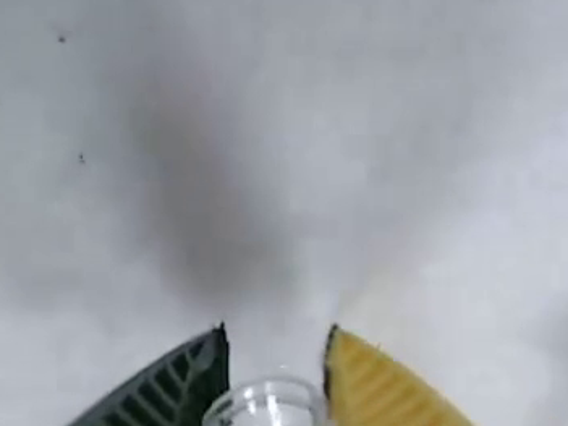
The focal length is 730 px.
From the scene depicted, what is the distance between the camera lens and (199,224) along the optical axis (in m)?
0.130

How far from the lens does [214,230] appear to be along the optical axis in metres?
0.131

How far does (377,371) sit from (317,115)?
0.142 feet

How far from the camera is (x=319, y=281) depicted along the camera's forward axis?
5.39 inches

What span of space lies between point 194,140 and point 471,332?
67 millimetres

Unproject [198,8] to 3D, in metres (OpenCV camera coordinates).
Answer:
(-0.014, -0.032, 0.114)

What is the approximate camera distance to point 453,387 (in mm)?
149

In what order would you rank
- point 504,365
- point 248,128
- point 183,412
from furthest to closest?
1. point 504,365
2. point 248,128
3. point 183,412

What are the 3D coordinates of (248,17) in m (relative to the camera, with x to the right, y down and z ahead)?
(-0.006, -0.031, 0.116)

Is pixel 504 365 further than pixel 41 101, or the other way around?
pixel 504 365

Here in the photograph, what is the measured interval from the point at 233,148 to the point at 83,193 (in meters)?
0.027

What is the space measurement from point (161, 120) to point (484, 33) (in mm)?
56

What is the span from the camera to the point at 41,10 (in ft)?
0.368

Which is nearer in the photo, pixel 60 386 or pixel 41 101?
pixel 41 101

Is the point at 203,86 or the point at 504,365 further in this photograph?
the point at 504,365

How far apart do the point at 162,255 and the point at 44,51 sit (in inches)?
1.59

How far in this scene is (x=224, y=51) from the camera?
11.8cm

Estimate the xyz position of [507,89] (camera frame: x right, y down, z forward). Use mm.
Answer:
(39, -21, 125)

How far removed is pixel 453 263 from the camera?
0.138 meters

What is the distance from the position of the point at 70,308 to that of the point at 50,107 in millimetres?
38

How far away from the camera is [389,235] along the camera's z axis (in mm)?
134

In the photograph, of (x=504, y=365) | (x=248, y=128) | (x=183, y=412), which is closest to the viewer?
(x=183, y=412)

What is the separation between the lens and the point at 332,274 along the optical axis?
0.448 ft
